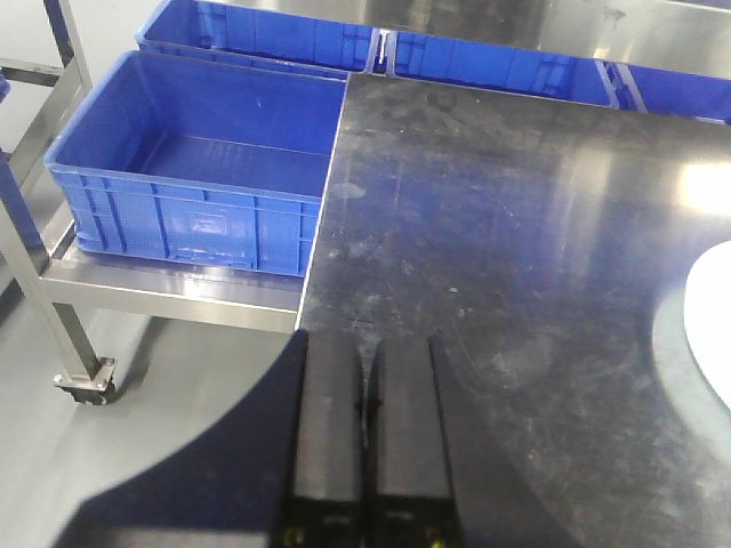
Q: Where along the depth axis is the plate seen at <703, 331>, counting from the camera? (in centimeters)
A: 34.0 centimeters
Q: For this image, determine the depth of the surface at <183, 263>. (in centimeters)
A: 88.2 centimeters
Q: How far from the camera would you say the surface at <660, 470> is? (in centimeters)
A: 28.7 centimeters
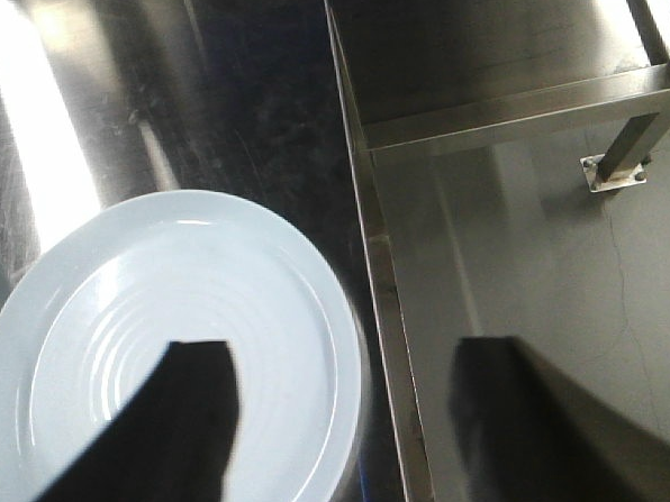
Q: Where along the depth axis is the steel frame leg seen at <632, 145>, counting from the camera? (in centimeters)
A: 84.0 centimeters
Q: For this image, determine the depth of the surface at <29, 79>. (in centimeters)
A: 35.2 centimeters
Q: How far from the camera would you say the surface at <564, 302> is? (in centimeters)
A: 101.0 centimeters
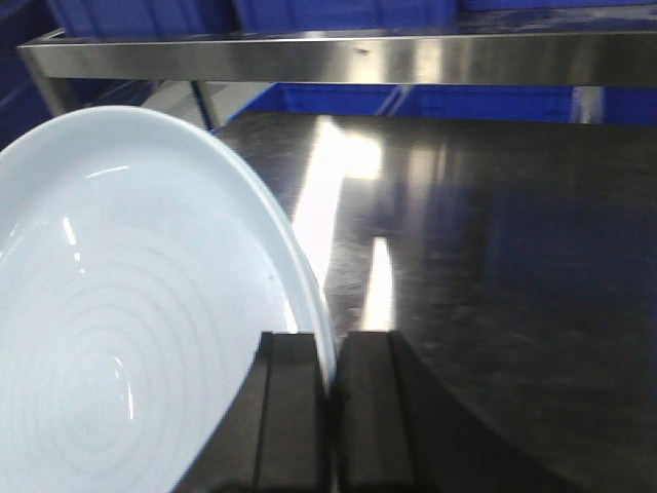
Q: Where along the depth axis is the dark steel tabletop seen at <493, 257>, counting from the camera? (in centimeters)
A: 45.3 centimeters
Q: For this image, determine the depth of the surface at <447, 281>. (in centimeters)
A: 43.5 centimeters
Q: How far from the camera would you say the surface at <592, 438> is? (in centimeters)
A: 31.7 centimeters
